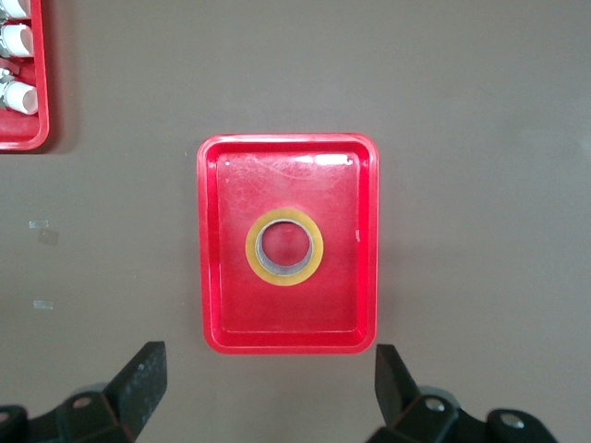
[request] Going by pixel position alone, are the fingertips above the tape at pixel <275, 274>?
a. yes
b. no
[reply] b. no
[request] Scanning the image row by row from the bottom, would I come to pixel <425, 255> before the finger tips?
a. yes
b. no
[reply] b. no
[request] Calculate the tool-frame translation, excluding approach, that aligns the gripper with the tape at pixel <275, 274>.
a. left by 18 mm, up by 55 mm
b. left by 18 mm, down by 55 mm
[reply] b. left by 18 mm, down by 55 mm
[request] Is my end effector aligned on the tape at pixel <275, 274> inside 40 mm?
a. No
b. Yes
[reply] a. No
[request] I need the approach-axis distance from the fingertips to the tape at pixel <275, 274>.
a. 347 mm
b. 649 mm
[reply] a. 347 mm
